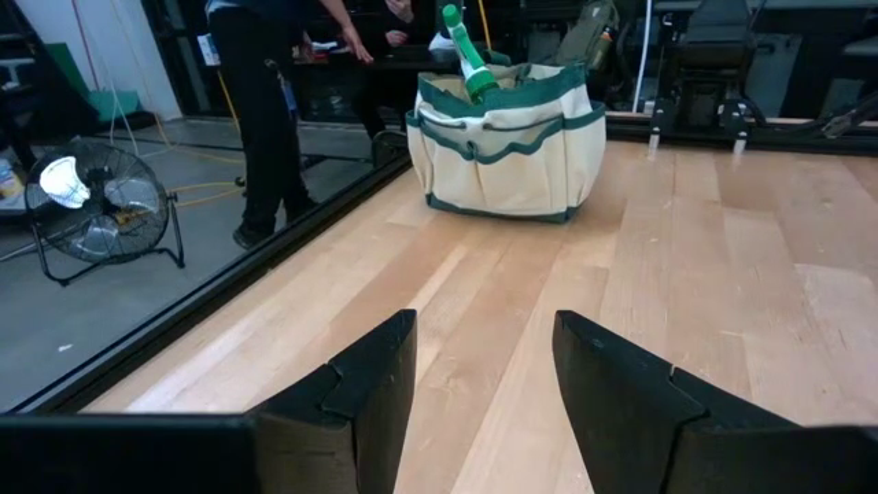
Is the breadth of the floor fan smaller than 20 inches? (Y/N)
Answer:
N
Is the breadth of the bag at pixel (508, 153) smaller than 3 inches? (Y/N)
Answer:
N
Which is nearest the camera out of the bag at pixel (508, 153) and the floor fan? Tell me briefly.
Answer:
The bag, I think.
